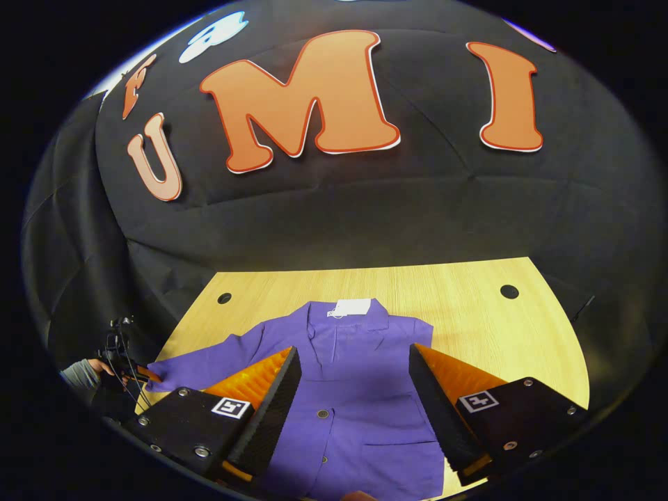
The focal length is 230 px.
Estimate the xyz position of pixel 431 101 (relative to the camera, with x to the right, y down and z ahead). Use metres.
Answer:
(0.161, -0.294, 0.275)

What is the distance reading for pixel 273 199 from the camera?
50.5cm

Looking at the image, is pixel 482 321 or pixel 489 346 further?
pixel 482 321

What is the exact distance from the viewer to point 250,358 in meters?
0.434

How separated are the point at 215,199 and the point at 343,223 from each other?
347mm

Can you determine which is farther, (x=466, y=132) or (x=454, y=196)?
(x=454, y=196)

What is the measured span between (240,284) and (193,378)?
1.346 feet

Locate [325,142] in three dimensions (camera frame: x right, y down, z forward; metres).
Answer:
(-0.019, -0.229, 0.377)

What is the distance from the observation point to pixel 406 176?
0.407 meters

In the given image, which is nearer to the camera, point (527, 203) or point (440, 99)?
point (440, 99)

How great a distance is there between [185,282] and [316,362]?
0.758 m

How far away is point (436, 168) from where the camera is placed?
0.378m

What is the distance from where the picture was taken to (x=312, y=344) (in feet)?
1.462

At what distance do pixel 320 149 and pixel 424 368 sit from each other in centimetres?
41.7

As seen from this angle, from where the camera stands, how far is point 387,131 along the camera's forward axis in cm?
34.0

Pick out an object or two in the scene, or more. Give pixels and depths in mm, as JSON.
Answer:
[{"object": "purple button-up shirt", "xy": [352, 410], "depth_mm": 284}, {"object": "wooden table", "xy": [490, 327], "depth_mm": 370}]

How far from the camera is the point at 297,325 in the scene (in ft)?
1.640

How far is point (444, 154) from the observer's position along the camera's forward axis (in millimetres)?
350
